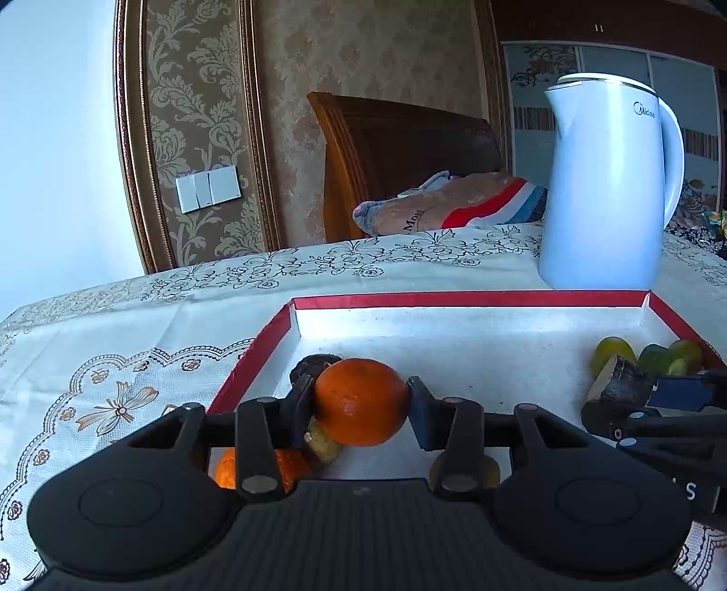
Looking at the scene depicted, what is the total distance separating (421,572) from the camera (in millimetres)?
39

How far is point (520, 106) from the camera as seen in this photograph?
9.226 ft

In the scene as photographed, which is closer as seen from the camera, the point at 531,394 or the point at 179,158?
the point at 531,394

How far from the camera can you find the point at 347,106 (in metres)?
1.061

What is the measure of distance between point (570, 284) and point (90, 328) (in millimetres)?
550

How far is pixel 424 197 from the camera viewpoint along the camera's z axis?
3.645 feet

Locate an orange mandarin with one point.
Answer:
(361, 401)

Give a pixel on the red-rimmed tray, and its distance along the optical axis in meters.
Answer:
(455,299), 0.250 meters

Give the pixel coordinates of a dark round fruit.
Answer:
(314, 366)

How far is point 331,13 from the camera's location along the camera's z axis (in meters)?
0.949

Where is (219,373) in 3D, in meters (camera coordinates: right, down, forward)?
(-0.106, 0.054, 0.239)

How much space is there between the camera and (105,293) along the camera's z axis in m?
0.427

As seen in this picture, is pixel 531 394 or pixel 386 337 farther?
pixel 386 337

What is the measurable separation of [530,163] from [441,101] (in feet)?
6.138

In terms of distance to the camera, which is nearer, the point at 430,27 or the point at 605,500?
the point at 605,500

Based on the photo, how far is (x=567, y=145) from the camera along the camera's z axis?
0.860 ft

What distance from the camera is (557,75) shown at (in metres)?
2.388

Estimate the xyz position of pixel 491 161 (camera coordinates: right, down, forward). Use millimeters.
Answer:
(926, -992, 2129)

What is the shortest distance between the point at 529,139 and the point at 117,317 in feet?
12.165

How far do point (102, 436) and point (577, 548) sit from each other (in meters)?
0.259
